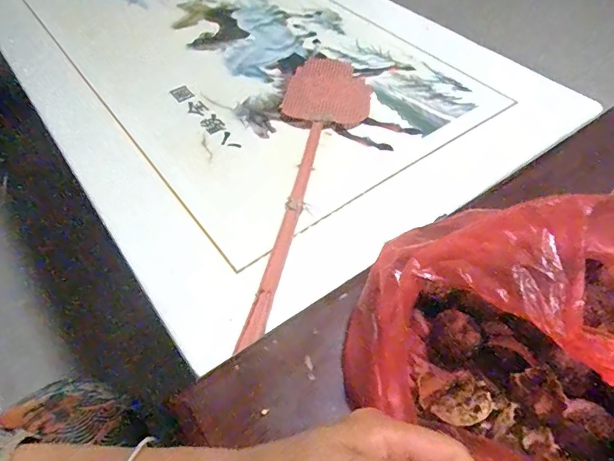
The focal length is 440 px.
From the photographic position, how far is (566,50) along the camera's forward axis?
62.20 inches

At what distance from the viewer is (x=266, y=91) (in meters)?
0.65

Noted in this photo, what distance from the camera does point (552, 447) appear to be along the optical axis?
0.847 ft

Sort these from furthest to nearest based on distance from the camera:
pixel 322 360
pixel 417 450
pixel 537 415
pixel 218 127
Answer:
1. pixel 218 127
2. pixel 322 360
3. pixel 537 415
4. pixel 417 450

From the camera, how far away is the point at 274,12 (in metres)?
0.79

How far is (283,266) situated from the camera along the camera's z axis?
450mm

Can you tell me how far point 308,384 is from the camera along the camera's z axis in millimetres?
307

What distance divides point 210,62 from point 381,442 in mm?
649

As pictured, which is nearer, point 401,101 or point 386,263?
point 386,263

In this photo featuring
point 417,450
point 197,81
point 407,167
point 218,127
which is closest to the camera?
point 417,450

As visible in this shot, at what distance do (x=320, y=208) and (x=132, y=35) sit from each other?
50.9 cm

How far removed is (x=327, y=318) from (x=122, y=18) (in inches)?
28.78

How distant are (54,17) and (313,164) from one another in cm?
57.8

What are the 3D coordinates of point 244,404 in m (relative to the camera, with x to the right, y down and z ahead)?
(-0.043, 0.119, 0.298)

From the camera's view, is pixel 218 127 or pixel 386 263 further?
pixel 218 127

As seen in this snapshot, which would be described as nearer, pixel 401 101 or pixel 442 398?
pixel 442 398

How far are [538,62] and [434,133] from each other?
49.94 inches

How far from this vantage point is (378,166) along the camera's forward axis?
0.54 metres

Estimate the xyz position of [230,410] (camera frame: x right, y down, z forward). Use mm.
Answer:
(-52, 122, 295)

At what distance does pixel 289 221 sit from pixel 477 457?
0.29 metres

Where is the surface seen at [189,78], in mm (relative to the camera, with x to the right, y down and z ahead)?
(-180, -233, 667)

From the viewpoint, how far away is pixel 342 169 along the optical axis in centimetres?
53.8

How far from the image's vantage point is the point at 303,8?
2.585ft
